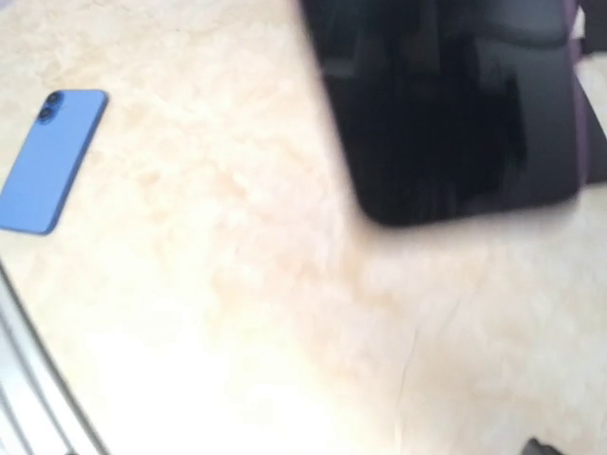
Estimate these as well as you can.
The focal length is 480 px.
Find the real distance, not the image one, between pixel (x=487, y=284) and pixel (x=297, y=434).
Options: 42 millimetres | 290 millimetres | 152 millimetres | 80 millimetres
152 millimetres

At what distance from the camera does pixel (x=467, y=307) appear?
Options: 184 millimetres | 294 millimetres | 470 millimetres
294 millimetres

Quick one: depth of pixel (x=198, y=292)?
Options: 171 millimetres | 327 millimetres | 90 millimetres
327 millimetres

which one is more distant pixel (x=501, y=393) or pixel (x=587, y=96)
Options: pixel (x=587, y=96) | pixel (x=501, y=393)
pixel (x=587, y=96)

